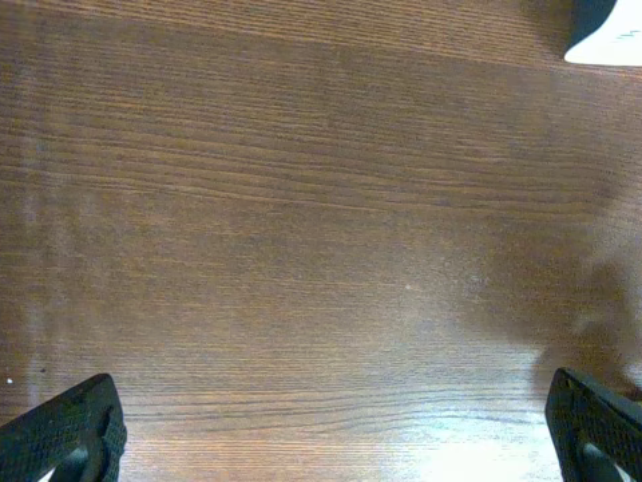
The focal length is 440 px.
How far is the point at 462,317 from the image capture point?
1.040ft

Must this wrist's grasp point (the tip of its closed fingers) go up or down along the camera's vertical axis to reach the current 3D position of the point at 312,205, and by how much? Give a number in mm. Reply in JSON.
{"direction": "up", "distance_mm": 58}

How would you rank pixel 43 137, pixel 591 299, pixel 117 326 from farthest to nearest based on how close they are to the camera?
pixel 591 299
pixel 117 326
pixel 43 137

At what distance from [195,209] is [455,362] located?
0.712ft

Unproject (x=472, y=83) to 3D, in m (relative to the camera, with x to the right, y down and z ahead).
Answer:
(0.103, -0.107, 0.291)

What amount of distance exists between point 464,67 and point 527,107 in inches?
2.11

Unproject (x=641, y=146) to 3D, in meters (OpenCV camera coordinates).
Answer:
(0.236, -0.070, 0.308)

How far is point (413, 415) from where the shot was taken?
12.86 inches

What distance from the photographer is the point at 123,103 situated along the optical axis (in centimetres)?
27.5

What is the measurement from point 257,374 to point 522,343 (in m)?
0.200

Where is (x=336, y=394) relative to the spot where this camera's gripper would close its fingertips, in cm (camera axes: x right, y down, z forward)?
(0.9, 7.9, 22.3)

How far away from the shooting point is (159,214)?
288 mm

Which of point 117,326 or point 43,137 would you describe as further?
point 117,326

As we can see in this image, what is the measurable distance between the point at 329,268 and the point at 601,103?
0.227 m

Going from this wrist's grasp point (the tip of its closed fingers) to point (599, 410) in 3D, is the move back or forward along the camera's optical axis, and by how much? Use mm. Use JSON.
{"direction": "back", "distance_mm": 19}

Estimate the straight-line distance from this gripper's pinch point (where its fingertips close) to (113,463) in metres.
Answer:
0.051

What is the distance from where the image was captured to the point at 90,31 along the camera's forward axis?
0.876ft

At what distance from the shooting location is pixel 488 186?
303mm

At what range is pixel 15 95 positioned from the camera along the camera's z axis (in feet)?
0.883

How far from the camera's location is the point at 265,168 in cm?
28.8

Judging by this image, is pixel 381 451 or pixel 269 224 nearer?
pixel 269 224

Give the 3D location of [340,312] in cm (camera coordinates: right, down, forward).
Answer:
(1.4, 5.1, 30.9)

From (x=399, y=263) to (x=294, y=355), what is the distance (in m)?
0.099

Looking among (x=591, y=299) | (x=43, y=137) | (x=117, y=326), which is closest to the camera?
(x=43, y=137)

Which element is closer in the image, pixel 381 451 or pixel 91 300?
pixel 91 300

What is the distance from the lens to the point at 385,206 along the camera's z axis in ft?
0.982

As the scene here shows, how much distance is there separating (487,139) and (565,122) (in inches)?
2.33
